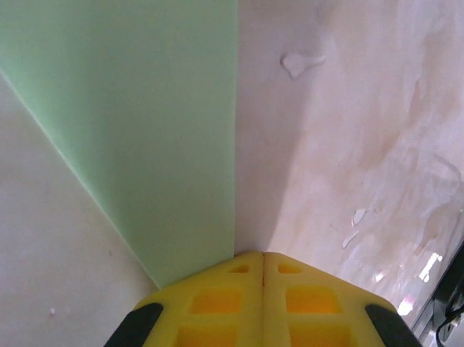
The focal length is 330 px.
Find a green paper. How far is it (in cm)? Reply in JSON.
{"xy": [119, 36], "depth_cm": 5.4}
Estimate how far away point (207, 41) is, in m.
0.065
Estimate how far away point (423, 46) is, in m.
0.130
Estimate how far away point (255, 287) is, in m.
0.071
